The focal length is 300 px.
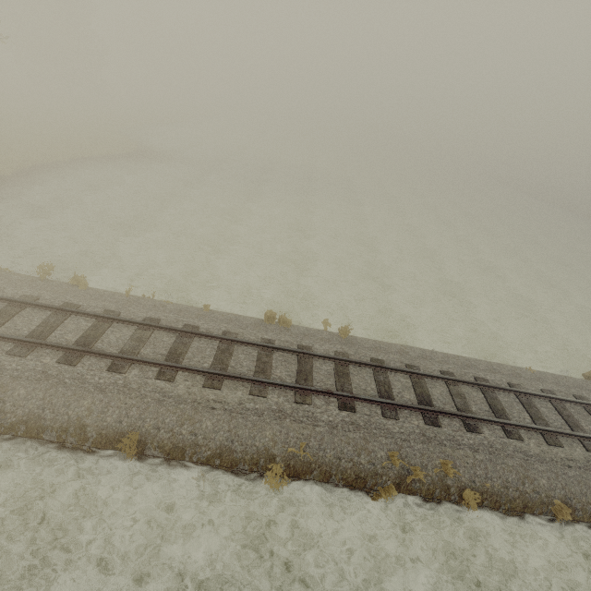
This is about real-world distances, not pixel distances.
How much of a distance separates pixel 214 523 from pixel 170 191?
22733 mm

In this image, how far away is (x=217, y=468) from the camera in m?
7.89

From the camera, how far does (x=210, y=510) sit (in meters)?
7.56

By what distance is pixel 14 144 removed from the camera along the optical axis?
22.7 meters

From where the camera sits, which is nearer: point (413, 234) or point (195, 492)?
point (195, 492)

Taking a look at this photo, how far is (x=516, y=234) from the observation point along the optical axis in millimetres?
34625

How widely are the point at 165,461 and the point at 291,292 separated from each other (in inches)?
395

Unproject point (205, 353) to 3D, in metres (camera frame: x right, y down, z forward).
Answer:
(-3.03, 1.94, 9.95)

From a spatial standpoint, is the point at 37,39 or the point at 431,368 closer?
the point at 431,368

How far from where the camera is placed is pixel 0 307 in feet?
32.2

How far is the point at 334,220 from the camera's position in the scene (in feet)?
86.0

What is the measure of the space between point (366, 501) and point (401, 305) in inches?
444

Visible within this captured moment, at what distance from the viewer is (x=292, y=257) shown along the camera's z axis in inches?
765

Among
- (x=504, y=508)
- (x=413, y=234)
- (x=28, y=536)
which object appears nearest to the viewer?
(x=28, y=536)

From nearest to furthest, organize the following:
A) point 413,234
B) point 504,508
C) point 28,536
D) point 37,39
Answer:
1. point 28,536
2. point 504,508
3. point 413,234
4. point 37,39

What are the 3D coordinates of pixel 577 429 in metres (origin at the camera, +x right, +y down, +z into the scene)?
(9.93, 4.73, 10.41)

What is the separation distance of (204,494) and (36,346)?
6572 mm

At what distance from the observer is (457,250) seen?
26.4 metres

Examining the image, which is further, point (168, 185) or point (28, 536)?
point (168, 185)
